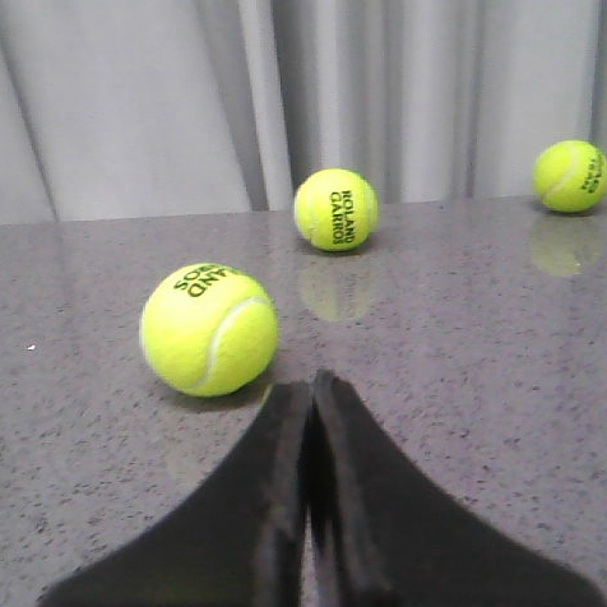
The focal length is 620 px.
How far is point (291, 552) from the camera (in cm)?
7.6
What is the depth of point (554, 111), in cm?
62.5
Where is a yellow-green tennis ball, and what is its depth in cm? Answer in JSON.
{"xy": [208, 319], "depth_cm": 29.3}
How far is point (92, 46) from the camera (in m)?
0.590
